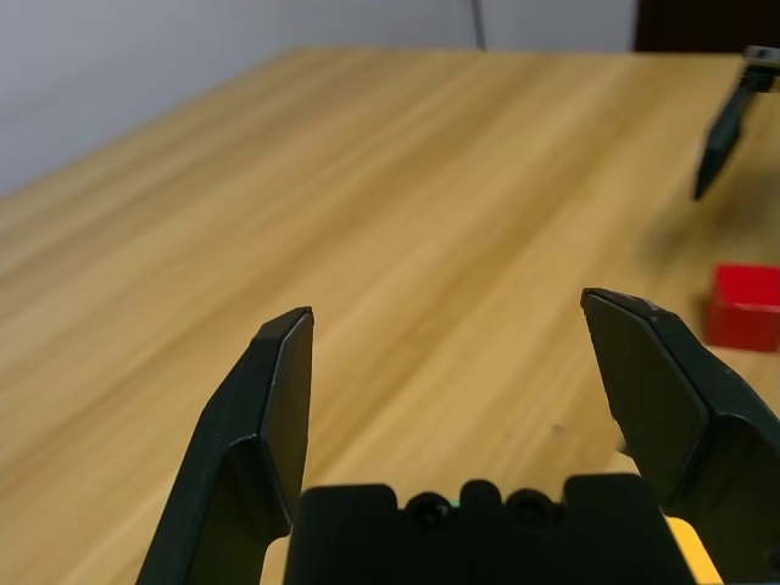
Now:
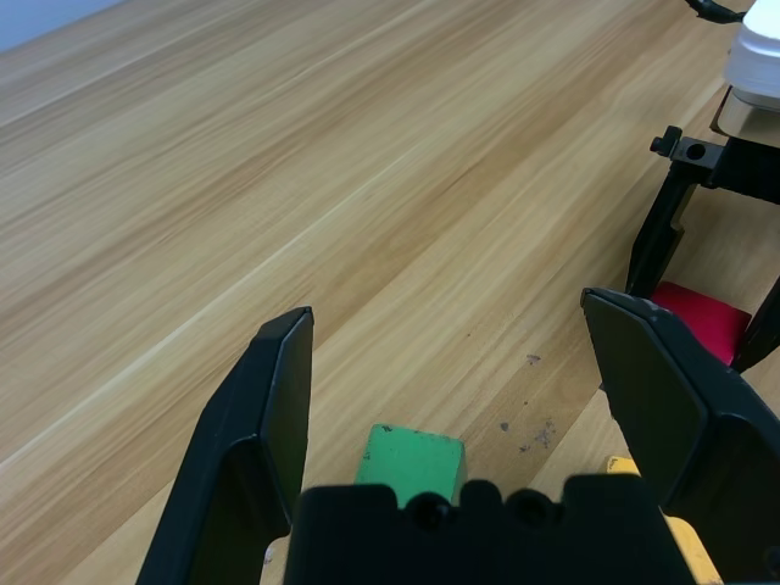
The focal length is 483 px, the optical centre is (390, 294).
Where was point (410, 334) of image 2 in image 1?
[444, 413]
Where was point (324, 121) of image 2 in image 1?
[348, 222]
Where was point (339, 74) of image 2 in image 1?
[356, 179]
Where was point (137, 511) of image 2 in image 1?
out of view
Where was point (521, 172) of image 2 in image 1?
[525, 259]
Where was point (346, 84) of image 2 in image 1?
[364, 188]
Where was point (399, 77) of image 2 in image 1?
[409, 178]
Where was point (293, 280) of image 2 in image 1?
[336, 370]
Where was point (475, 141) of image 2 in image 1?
[483, 233]
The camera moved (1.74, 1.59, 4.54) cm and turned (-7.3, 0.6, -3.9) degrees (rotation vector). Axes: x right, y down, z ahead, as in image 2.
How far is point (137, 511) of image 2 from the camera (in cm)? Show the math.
In image 1: out of view, so can't triangulate
Depth ≈ 22.1 cm
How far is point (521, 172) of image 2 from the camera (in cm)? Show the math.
In image 1: (525, 259)
Lens distortion: small
Without the rotation = (525, 259) rotated by (7.3, -0.6, 3.9) degrees = (526, 206)
Disparity in y = 206 − 172 = 34 px
Pixels from centre = 206 − 294 = -88 px
Depth = (focal length × move down − pixels from centre × move ahead) / disparity = (483 × 1.59 − (-88) × 4.54) / 34 = (767.97 − (-399.52)) / 34 = 1167.49 / 34 = 34.3 cm
